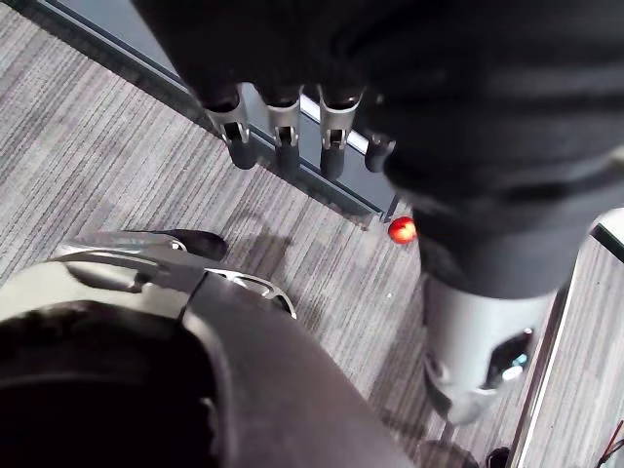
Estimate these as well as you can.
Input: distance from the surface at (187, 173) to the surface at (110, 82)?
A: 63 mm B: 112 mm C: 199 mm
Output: C
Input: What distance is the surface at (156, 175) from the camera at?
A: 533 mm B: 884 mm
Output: A
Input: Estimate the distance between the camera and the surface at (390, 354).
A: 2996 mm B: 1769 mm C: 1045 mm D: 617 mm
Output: D
